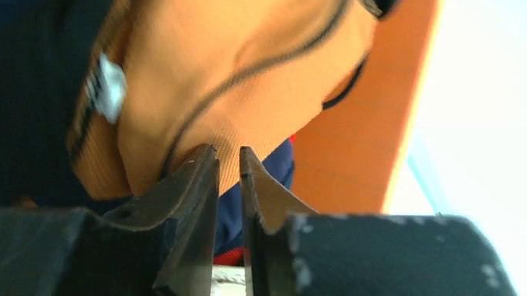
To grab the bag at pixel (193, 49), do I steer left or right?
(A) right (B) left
(B) left
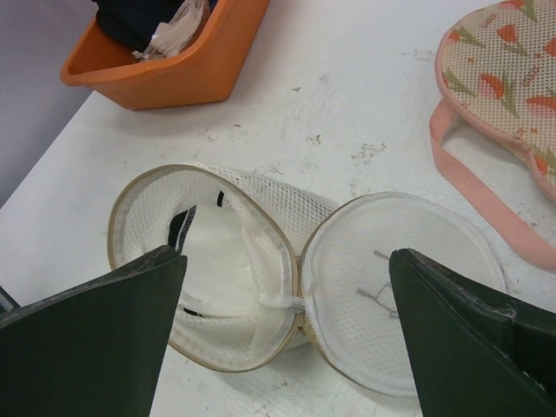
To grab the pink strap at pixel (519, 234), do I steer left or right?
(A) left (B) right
(B) right
